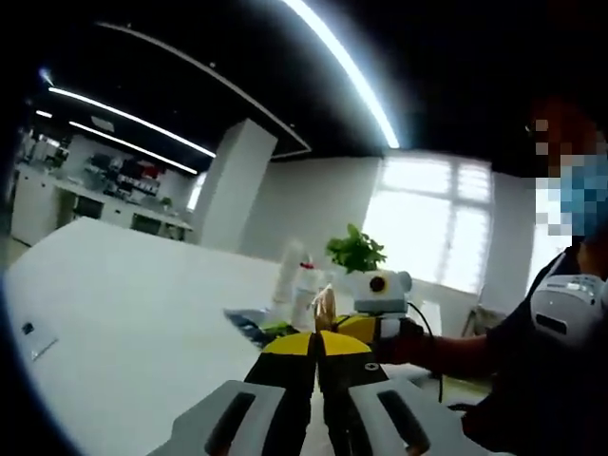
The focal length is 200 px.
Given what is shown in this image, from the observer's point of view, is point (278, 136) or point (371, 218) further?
point (278, 136)

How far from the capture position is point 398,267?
2314 mm

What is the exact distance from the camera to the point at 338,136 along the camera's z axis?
2877 mm

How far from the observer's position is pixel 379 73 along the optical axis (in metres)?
1.483

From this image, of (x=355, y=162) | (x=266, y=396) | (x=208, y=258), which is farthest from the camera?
(x=355, y=162)

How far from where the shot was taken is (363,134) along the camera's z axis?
8.702 ft

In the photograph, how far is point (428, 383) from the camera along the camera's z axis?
0.779 feet

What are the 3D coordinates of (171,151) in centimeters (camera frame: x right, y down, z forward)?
(-388.3, -240.8, 410.0)

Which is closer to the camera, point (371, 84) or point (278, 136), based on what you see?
point (371, 84)

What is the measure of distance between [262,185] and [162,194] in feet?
9.576

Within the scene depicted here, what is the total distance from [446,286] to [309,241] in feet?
6.806

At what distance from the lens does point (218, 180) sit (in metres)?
2.500

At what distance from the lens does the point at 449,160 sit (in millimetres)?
2149

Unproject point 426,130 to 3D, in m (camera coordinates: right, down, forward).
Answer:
(1.511, -1.464, 2.106)

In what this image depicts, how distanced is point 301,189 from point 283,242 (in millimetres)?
990

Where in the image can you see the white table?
[123, 294]

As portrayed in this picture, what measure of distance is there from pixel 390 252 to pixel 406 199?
742mm

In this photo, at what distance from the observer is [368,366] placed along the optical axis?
0.069 m
